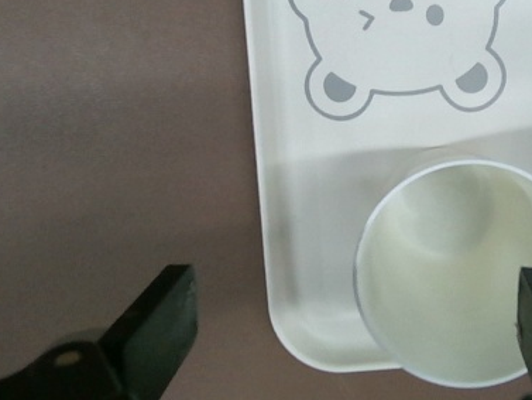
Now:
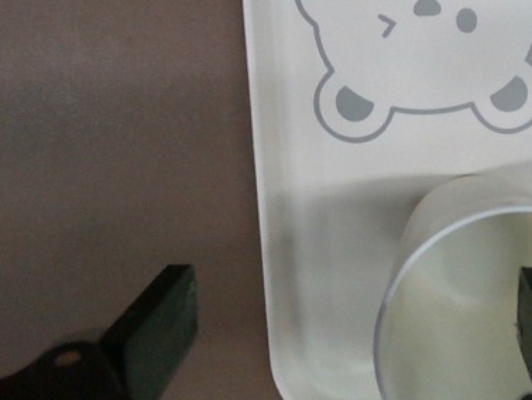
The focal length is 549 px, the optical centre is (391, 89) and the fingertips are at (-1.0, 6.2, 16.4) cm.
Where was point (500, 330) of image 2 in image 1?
[464, 280]
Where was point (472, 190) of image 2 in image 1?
[439, 160]
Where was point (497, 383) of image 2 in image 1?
[468, 325]
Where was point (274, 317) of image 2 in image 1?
[271, 271]
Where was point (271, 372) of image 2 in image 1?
[270, 321]
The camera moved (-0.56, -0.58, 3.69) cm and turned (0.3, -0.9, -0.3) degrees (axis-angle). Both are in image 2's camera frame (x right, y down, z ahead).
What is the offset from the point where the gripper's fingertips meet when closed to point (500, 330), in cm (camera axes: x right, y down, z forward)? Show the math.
Same point in image 1: (464, 280)
Lens distortion: small
Corrected for the turn = (464, 280) rotated by (-0.3, 0.9, 0.3) degrees = (472, 284)
Shift in y = 284 - 330 = -46 px
Pixels from centre = 284 - 89 = 195 px
Depth = (focal length × move down - pixels from centre × move ahead) / shift = (549 × (-0.58) - 195 × 3.69) / (-46) = (-318.42 - 719.55) / (-46) = -1037.97 / (-46) = 22.6 cm
Right of the camera = (x - centre x) × depth / focal length = (500 - 391) × 22.6 / 549 = 4.5 cm
Down from the camera = (y - centre y) × depth / focal length = (330 - 89) × 22.6 / 549 = 9.9 cm
Offset = (right, down, depth) - fingertips = (4.5, 9.9, 22.6) - (-1.0, 6.2, 16.4) = (5.5, 3.7, 6.2) cm
Is that point where the fingertips would close? no
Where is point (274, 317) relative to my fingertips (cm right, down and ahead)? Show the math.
Same point in image 1: (271, 271)
Lens distortion: small
Corrected for the turn = (271, 271) rotated by (-0.3, 0.9, 0.3) degrees = (279, 273)
Shift in y = 273 - 317 = -44 px
Pixels from centre = 273 - 89 = 184 px
Depth = (focal length × move down - pixels from centre × move ahead) / shift = (549 × (-0.58) - 184 × 3.69) / (-44) = (-318.42 - 678.96) / (-44) = -997.38 / (-44) = 22.7 cm
Right of the camera = (x - centre x) × depth / focal length = (274 - 391) × 22.7 / 549 = -4.8 cm
Down from the camera = (y - centre y) × depth / focal length = (317 - 89) × 22.7 / 549 = 9.4 cm
Offset = (right, down, depth) - fingertips = (-4.8, 9.4, 22.7) - (-1.0, 6.2, 16.4) = (-3.8, 3.2, 6.3) cm
Is that point where the fingertips would close? no
